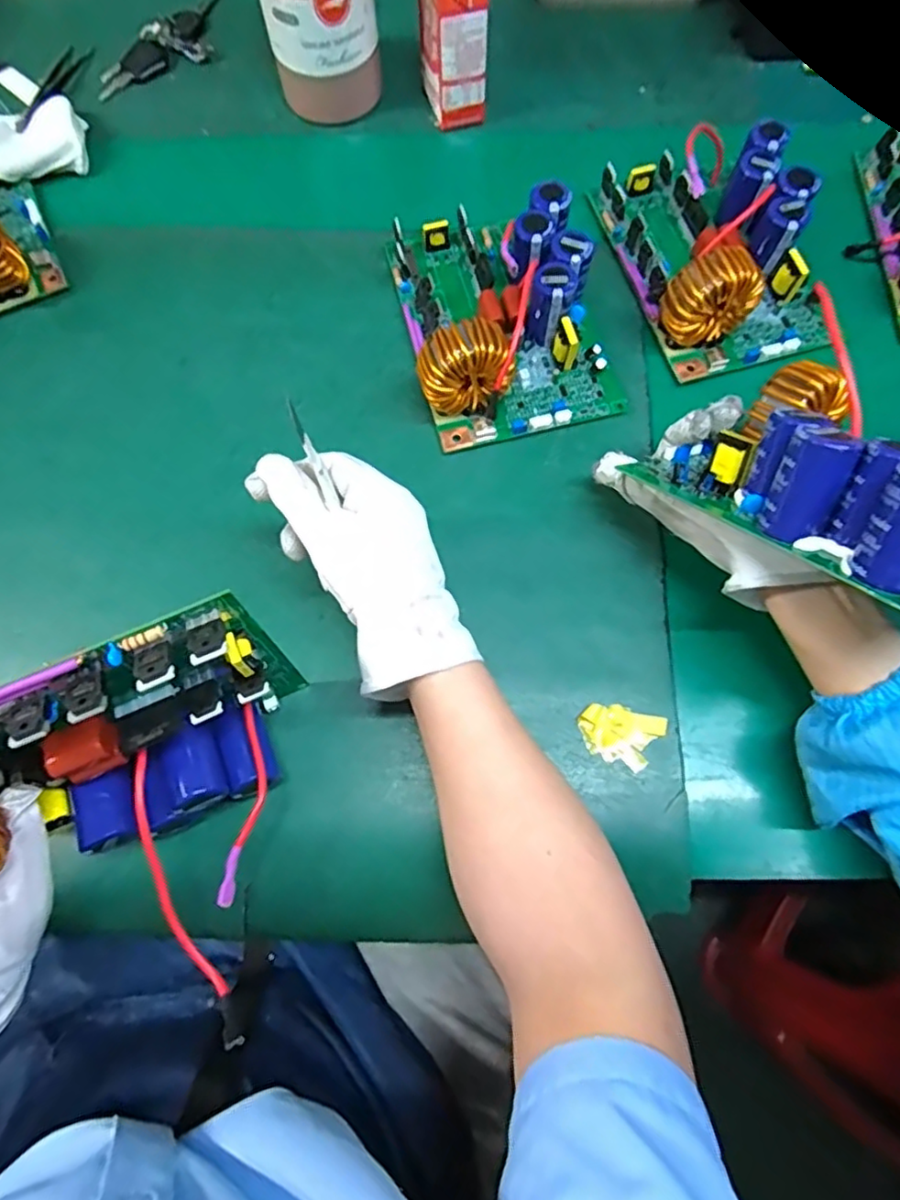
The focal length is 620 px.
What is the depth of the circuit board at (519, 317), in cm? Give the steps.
Endpoints: (458, 205), (512, 439)
True size ≈ 17.5 cm
Size in the image = √((512 - 458)² + (439 - 205)²) = 240 px
Distance from the camera = focal length × true size / size in the image = 620 × 17.5 / 240 = 45.2 cm
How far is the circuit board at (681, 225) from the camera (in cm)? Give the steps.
Endpoints: (696, 126), (793, 357)
True size ≈ 18.9 cm
Size in the image = √((793 - 696)² + (357 - 126)²) = 251 px
Distance from the camera = focal length × true size / size in the image = 620 × 18.9 / 251 = 46.7 cm
